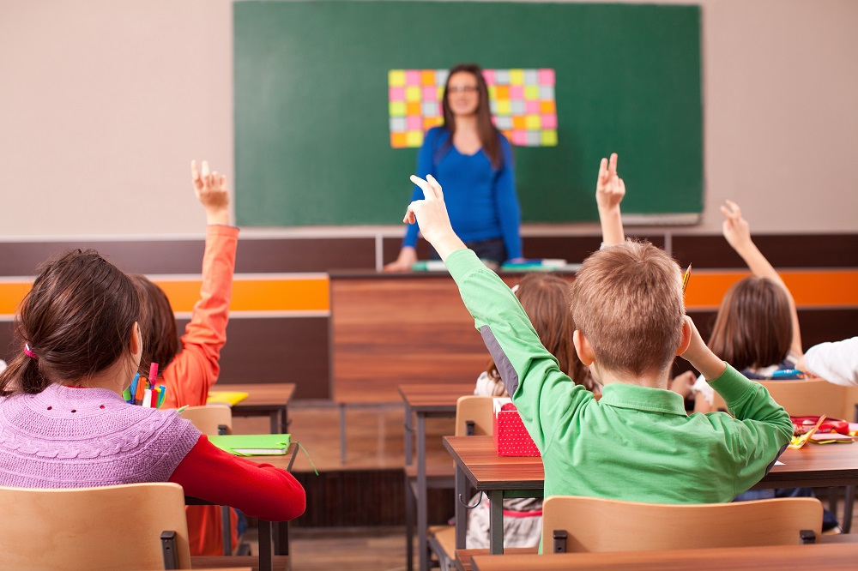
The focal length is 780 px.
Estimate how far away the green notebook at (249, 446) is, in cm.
158.5
